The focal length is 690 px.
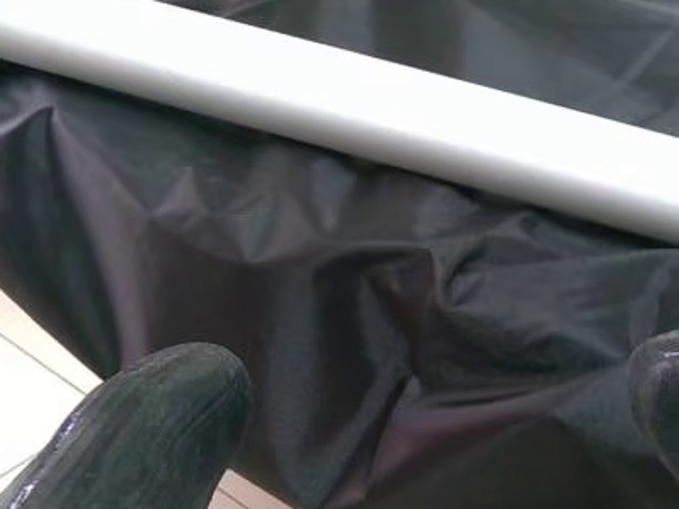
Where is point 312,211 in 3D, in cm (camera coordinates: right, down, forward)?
(-0.7, -1.2, 19.3)

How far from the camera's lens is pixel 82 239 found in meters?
0.220

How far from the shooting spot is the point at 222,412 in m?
0.087

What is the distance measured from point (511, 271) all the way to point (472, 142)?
0.033 metres

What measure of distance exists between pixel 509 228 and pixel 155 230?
0.323ft

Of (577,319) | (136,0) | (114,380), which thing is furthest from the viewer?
(136,0)

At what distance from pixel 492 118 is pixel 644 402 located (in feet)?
0.310

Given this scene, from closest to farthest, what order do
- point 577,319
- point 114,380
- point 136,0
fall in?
point 114,380
point 577,319
point 136,0

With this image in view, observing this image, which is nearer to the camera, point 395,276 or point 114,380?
point 114,380

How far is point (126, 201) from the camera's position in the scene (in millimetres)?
204

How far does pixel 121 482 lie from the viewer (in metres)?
0.067

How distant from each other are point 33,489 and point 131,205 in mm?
146

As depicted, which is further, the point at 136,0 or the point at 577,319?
the point at 136,0

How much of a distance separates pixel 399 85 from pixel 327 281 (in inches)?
2.18

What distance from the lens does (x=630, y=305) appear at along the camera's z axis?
0.495ft

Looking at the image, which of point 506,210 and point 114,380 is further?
point 506,210

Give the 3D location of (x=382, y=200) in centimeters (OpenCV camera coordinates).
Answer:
(1.2, -1.5, 18.7)

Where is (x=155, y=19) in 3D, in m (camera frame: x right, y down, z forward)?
(-0.056, -0.072, 0.217)

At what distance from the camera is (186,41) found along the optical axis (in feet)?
0.692

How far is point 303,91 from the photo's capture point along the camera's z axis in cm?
19.2

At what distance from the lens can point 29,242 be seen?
0.226m

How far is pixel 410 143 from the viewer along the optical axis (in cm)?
17.3

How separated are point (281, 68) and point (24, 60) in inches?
3.62
